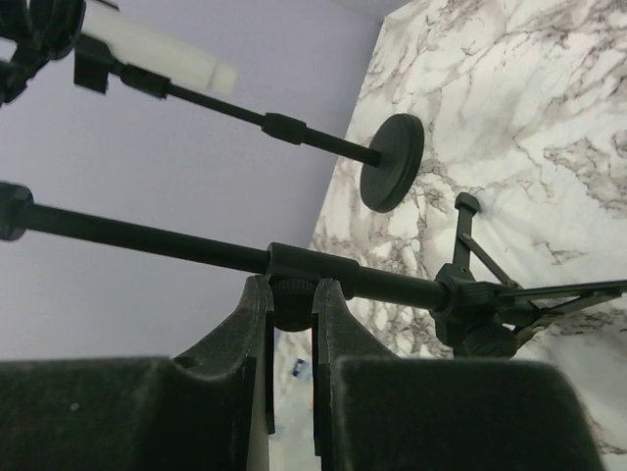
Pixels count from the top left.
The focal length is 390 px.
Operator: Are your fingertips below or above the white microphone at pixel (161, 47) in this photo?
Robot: In the photo, the fingertips are below the white microphone at pixel (161, 47).
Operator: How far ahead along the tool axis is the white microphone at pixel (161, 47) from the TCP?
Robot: 22.3 centimetres in the pointing direction.
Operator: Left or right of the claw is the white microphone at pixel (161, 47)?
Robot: Left, that's it.
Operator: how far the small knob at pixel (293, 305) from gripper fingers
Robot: 0.8 centimetres in a straight line.
